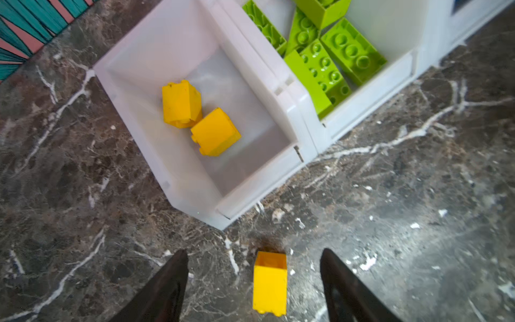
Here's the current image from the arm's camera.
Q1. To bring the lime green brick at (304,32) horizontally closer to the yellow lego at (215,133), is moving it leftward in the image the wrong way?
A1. No.

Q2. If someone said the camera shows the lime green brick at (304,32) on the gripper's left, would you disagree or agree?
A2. Disagree.

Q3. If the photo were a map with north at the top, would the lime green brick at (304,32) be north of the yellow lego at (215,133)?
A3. Yes.

